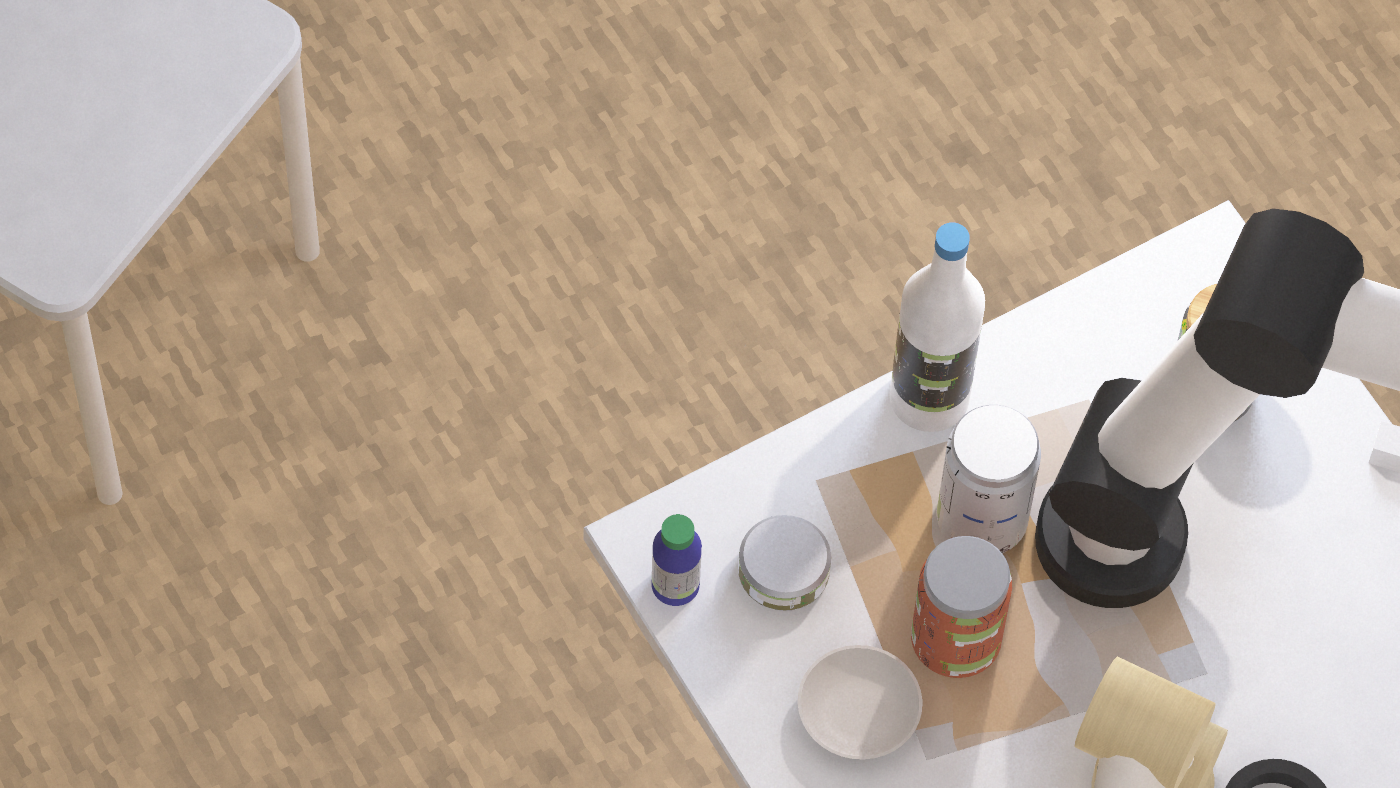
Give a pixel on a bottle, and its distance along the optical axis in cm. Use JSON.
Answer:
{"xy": [938, 337], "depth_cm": 410.1}

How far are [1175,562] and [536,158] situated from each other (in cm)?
137.3

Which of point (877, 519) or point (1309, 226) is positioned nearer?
point (1309, 226)

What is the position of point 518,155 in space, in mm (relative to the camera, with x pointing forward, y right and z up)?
(5310, -213, 280)

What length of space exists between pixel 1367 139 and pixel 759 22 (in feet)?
2.408

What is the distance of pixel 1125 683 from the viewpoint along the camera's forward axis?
3.702m

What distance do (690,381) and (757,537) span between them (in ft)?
3.340

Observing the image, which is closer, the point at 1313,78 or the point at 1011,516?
the point at 1011,516

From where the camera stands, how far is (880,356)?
5195mm

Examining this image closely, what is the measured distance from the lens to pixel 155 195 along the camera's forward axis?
4.740 metres

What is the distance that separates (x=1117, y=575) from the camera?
4.158 meters

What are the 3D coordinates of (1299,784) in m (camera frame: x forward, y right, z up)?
(4.087, 0.541, -0.353)

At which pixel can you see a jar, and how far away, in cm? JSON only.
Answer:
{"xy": [989, 476], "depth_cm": 407.0}

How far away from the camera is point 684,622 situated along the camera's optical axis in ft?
13.662

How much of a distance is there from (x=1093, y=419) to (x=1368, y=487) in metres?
0.339

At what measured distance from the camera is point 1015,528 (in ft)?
13.662

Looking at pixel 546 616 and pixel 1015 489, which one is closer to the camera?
pixel 1015 489

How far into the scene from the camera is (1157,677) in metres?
3.724

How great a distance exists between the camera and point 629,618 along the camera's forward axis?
503.1 cm
